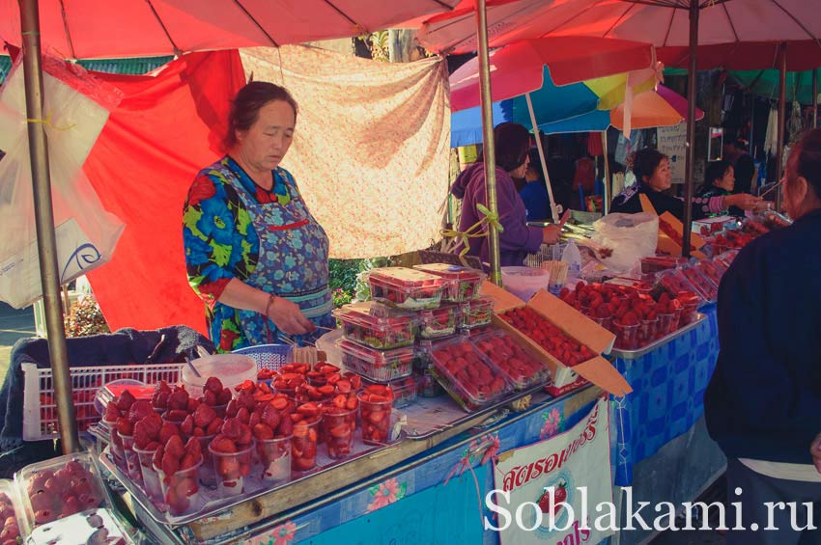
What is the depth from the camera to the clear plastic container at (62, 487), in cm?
159.3
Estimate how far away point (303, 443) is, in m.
1.465
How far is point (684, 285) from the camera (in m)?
3.293
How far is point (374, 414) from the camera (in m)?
1.606
